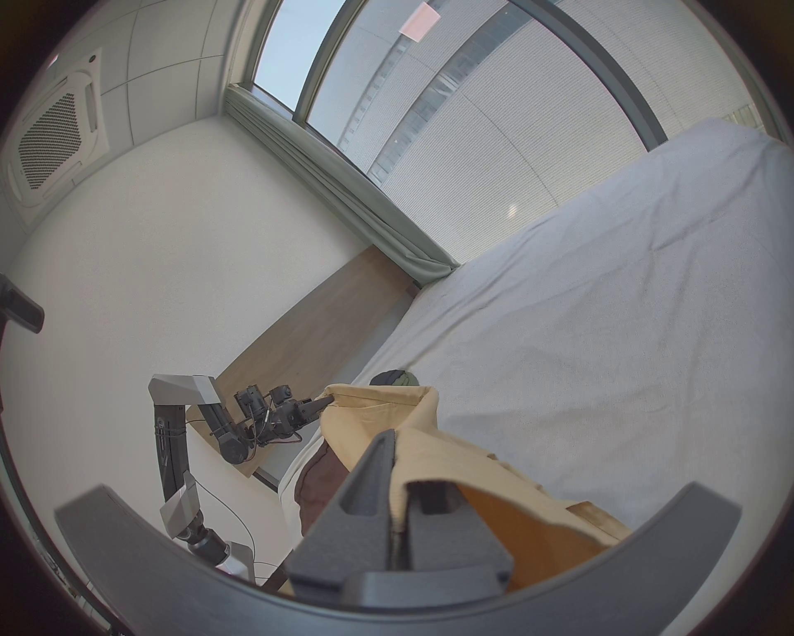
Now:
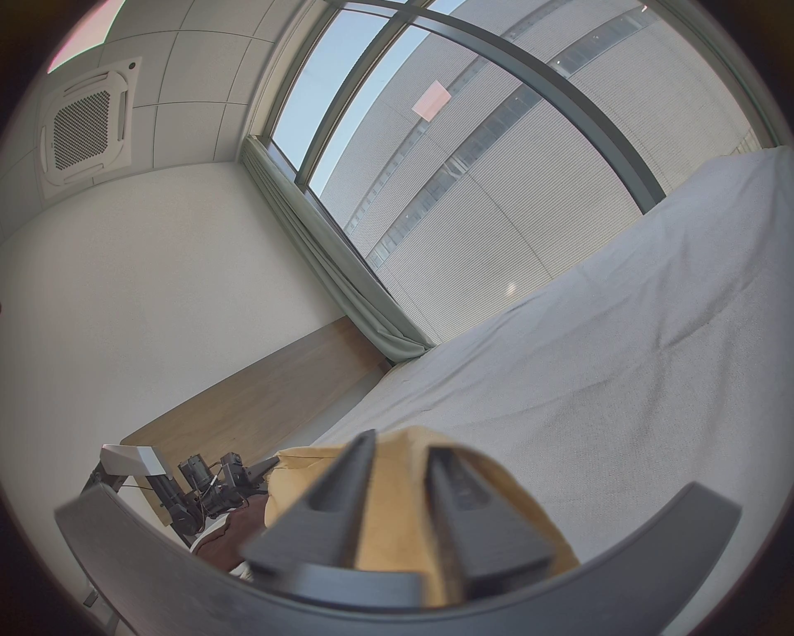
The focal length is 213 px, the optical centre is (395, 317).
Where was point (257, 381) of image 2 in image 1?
[306, 318]
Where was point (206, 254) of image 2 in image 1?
[220, 211]
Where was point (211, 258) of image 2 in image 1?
[226, 213]
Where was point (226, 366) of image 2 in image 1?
[272, 310]
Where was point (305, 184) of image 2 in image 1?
[303, 121]
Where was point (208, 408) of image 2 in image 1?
[267, 352]
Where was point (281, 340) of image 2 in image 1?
[317, 278]
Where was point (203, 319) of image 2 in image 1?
[237, 273]
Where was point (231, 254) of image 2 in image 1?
[245, 205]
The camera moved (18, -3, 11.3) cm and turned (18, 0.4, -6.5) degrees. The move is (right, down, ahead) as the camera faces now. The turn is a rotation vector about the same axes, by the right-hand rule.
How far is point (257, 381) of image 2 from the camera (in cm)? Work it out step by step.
Match in image 1: (306, 318)
Lens distortion: too large to triangulate
Depth ≈ 90.3 cm
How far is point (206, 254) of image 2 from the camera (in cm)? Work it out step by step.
Match in image 1: (220, 211)
Lens distortion: too large to triangulate
Depth ≈ 107.1 cm
